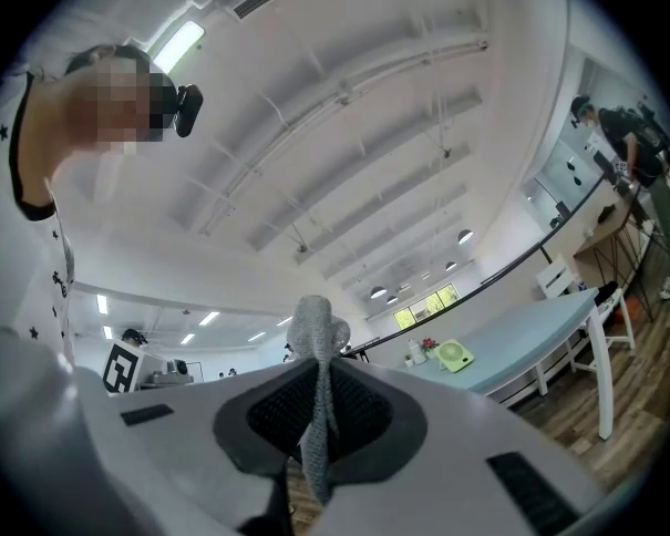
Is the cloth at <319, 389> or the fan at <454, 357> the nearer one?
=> cloth
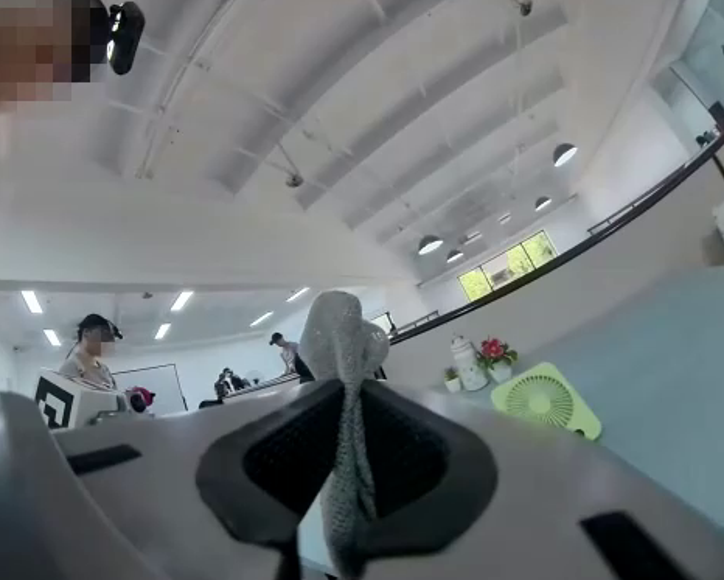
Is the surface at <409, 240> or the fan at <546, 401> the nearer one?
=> fan at <546, 401>
